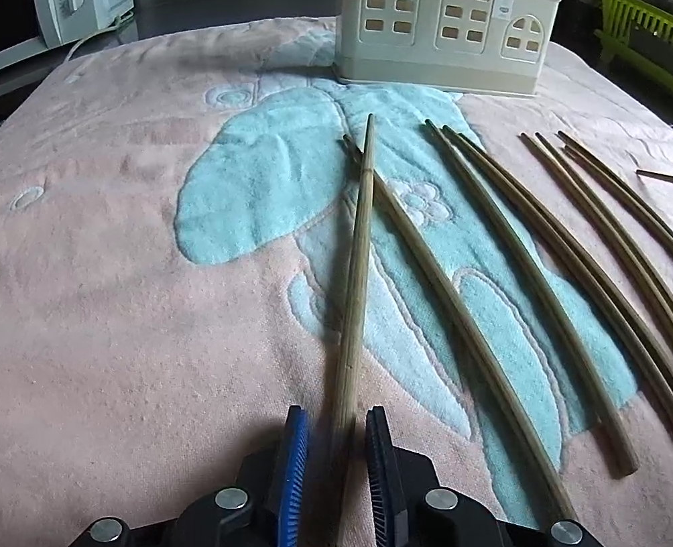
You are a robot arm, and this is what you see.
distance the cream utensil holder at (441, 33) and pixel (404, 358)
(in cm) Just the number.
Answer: 27.4
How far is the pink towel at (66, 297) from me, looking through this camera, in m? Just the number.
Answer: 0.154
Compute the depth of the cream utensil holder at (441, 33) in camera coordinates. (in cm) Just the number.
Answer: 28.7
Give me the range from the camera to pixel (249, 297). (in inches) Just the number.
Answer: 6.3
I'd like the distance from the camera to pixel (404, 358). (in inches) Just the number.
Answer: 5.7
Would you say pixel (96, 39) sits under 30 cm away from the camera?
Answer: nope
